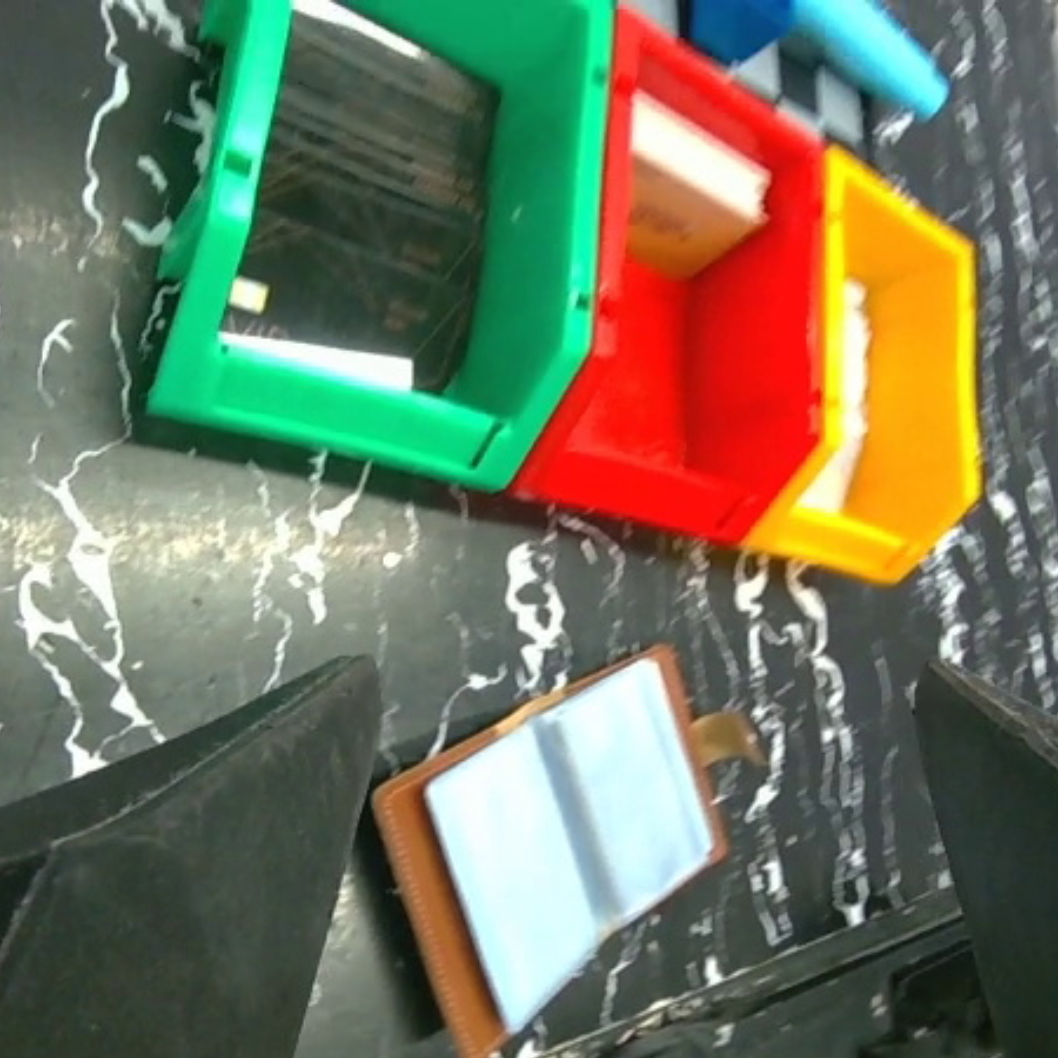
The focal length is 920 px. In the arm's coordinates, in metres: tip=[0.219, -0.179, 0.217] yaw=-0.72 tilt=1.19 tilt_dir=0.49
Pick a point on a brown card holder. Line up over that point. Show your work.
Brown card holder: at (405, 824)
Where the gripper would land: (238, 706)
Gap right in the picture ≈ 0.049 m
Gap up in the picture ≈ -0.038 m
Picture right, in the arm's axes = (cos(yaw), sin(yaw)) = (cos(-0.72), sin(-0.72)) = (0.752, -0.659)
Picture up, in the arm's axes = (-sin(yaw), cos(yaw)) = (0.659, 0.752)
Move = gap right · picture right + gap up · picture up = 0.049 · (0.752, -0.659) + (-0.038) · (0.659, 0.752) = (0.012, -0.061) m
Goal = tip + move = (0.219, -0.179) + (0.012, -0.061) = (0.231, -0.240) m
Length of the move = √(0.012² + (-0.061)²) = 0.062 m
Lined up before the move (within 0.02 m)? 0.062 ≥ 0.02, so no
